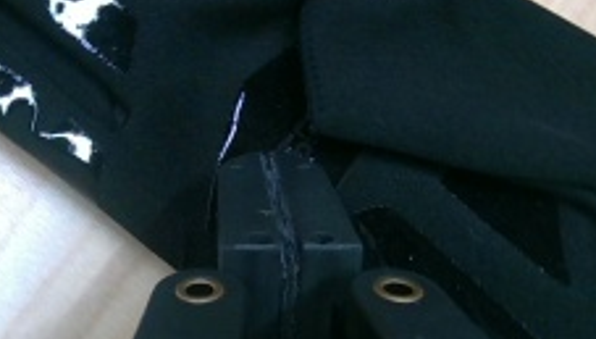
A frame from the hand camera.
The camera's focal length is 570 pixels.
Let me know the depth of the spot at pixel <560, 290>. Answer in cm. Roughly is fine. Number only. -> 11
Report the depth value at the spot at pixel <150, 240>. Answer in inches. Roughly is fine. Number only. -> 4
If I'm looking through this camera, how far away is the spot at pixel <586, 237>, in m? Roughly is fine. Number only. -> 0.12
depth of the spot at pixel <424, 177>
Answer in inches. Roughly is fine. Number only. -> 5
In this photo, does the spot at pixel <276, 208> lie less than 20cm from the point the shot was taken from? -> Yes.
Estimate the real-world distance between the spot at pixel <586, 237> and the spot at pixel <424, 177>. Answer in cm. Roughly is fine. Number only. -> 3
